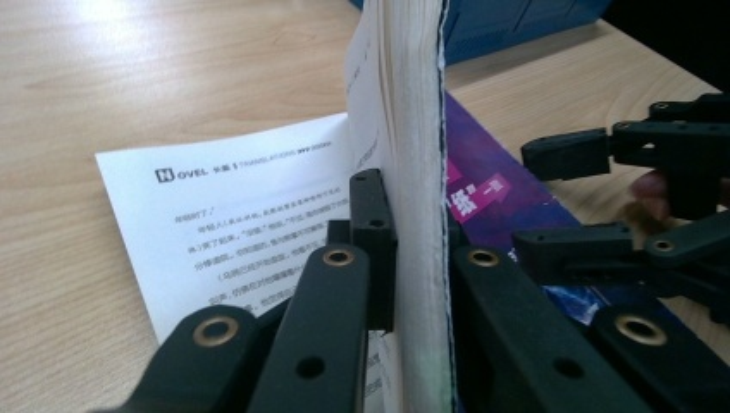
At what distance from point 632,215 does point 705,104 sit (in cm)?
6.6

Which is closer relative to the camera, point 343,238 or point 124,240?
point 343,238

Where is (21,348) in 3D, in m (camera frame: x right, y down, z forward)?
(-0.104, 0.043, 0.112)

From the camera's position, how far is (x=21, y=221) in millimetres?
134

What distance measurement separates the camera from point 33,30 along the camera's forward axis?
194 mm

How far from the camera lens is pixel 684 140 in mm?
160

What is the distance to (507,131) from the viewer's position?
0.762 feet

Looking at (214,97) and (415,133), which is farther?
(214,97)

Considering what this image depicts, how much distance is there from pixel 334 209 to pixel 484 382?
4.43 inches

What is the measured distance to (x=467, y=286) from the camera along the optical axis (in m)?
0.069

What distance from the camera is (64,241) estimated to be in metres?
0.133

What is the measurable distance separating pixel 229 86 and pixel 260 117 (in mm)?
29

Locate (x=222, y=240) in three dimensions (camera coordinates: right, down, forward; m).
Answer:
(-0.056, 0.013, 0.146)

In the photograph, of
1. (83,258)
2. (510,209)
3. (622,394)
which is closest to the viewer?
(622,394)

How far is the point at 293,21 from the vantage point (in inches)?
10.04

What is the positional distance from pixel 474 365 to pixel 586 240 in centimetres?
9.0

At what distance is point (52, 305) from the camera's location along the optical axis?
4.74 inches

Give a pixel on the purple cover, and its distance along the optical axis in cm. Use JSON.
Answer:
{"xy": [500, 190], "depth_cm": 18.5}

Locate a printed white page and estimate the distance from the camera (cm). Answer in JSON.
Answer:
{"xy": [233, 215], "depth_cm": 15.3}
